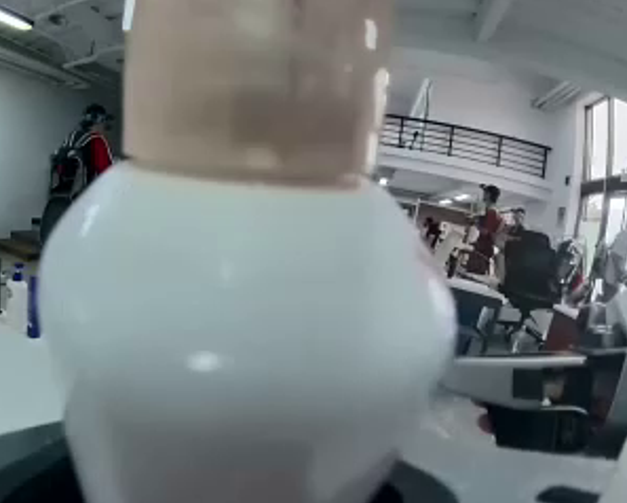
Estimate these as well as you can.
The surface at [20, 233] lies at roughly 322 centimetres from the camera.
Looking at the surface at [93, 49] and the surface at [9, 286], what sits nearer the lens is the surface at [9, 286].
In this image, the depth of the surface at [39, 125] is roughly 329 centimetres.
In camera coordinates, the surface at [454, 17] has a depth of 263 centimetres.
The distance between the camera and the surface at [30, 70] comes out to 285 centimetres.
Looking through the camera, the surface at [463, 284] is about 269 centimetres away.
